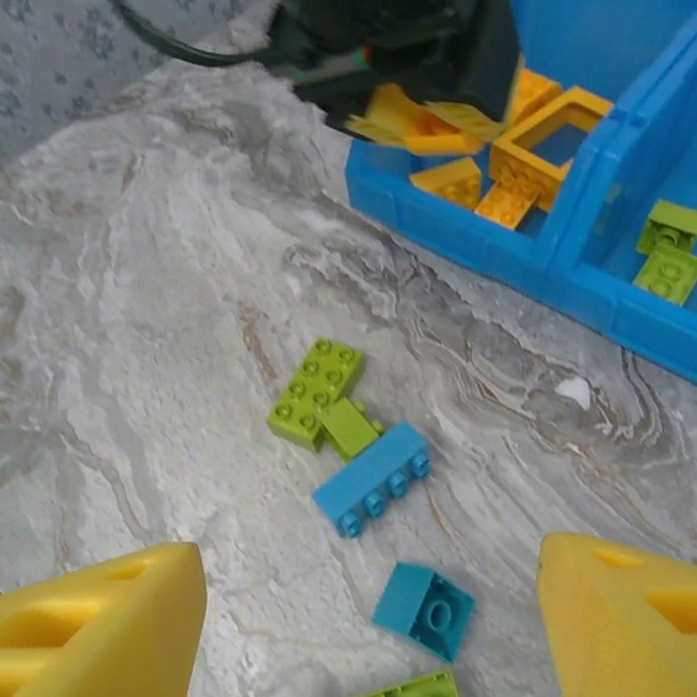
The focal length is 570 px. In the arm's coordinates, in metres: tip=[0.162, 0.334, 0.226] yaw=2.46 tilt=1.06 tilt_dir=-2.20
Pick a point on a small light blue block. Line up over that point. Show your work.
Small light blue block: pixel (424, 607)
Spot straight below the gripper: (420, 678)
Error right in the image ≈ 0.004 m
Error up in the image ≈ 0.028 m
Image right, in the arm's axes = (cos(yaw), sin(yaw)) = (cos(2.46), sin(2.46)) = (-0.777, 0.630)
Image up, in the arm's axes = (-sin(yaw), cos(yaw)) = (-0.630, -0.777)
Move = error right × image right + error up × image up = 0.004 × (-0.777, 0.630) + 0.028 × (-0.630, -0.777) = (-0.021, -0.019) m
Target = tip + move = (0.162, 0.334) + (-0.021, -0.019) = (0.141, 0.315) m
Distance to move = √((-0.021)² + (-0.019)²) = 0.028 m
Already lined up (within 0.02 m)? 0.028 ≥ 0.02, so no
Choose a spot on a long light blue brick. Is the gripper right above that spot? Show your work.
Long light blue brick: pixel (373, 478)
Spot straight below the gripper: (420, 678)
Error right in the image ≈ -0.016 m
Error up in the image ≈ 0.088 m
Image right, in the arm's axes = (cos(yaw), sin(yaw)) = (cos(2.46), sin(2.46)) = (-0.777, 0.630)
Image up, in the arm's axes = (-sin(yaw), cos(yaw)) = (-0.630, -0.777)
Move = error right × image right + error up × image up = -0.016 × (-0.777, 0.630) + 0.088 × (-0.630, -0.777) = (-0.043, -0.078) m
Target = tip + move = (0.162, 0.334) + (-0.043, -0.078) = (0.119, 0.256) m
Distance to move = √((-0.043)² + (-0.078)²) = 0.089 m
Lined up (within 0.02 m)? 0.089 ≥ 0.02, so no
